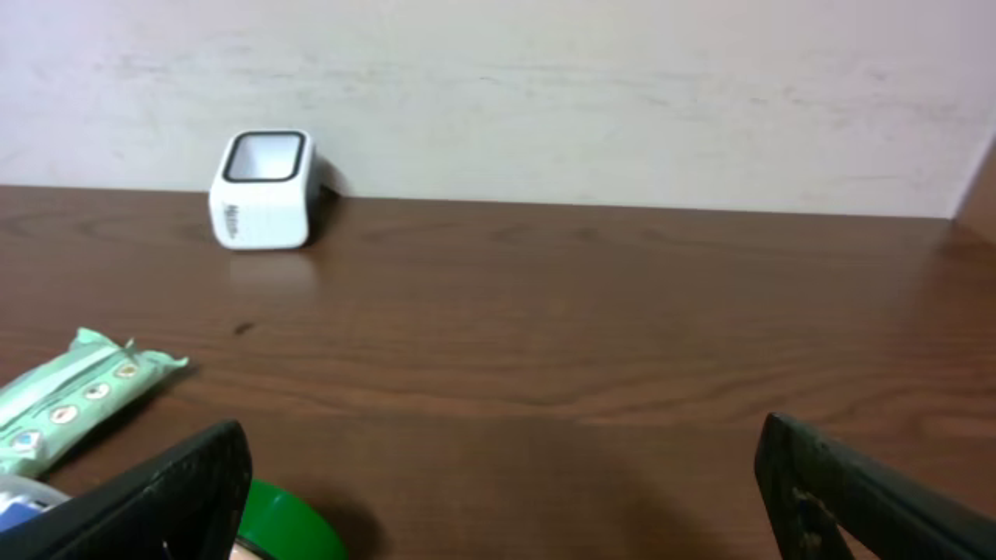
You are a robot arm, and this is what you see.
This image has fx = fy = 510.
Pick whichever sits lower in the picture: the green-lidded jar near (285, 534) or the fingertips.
In the picture, the green-lidded jar near (285, 534) appears lower than the fingertips.
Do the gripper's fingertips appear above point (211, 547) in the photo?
Yes.
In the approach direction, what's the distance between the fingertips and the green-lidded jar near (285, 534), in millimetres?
The green-lidded jar near (285, 534) is 60 millimetres ahead.
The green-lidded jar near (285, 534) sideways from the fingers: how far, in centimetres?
Close to 7.9 centimetres left.
